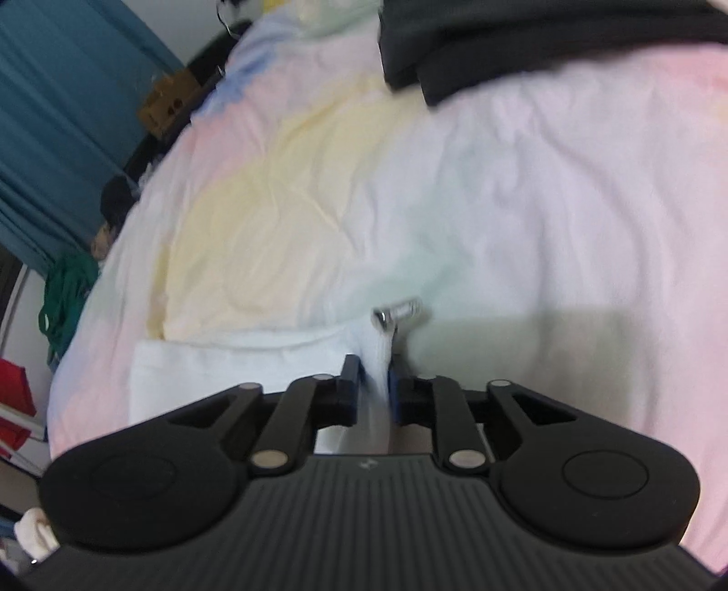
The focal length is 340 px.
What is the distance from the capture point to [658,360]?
0.359 feet

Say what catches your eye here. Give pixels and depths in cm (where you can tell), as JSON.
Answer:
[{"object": "sheet", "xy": [523, 195], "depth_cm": 17.9}, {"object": "dark folded garment", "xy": [523, 41], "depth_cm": 19.9}, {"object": "white garment", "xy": [219, 358]}]

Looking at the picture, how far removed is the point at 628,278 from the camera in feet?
0.420

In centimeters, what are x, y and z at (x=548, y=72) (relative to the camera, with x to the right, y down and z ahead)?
(14.1, -17.4, 20.6)

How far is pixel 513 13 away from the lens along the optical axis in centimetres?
19.0

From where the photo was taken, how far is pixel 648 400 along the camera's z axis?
10.8 cm

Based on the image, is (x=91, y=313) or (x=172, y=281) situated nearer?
(x=172, y=281)

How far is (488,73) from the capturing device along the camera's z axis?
0.733 feet

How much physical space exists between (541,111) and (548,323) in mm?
156

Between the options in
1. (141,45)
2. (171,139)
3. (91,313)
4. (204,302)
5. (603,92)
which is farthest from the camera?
(141,45)

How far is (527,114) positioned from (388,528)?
9.89 inches

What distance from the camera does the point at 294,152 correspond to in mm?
336

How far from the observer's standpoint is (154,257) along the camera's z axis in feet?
1.322

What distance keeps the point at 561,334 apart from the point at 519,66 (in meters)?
0.213

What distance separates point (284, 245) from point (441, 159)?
0.143 meters

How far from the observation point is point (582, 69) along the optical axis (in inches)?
7.50

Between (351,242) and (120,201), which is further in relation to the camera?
(120,201)

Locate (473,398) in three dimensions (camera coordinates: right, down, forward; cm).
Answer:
(2.8, 3.0, 8.8)
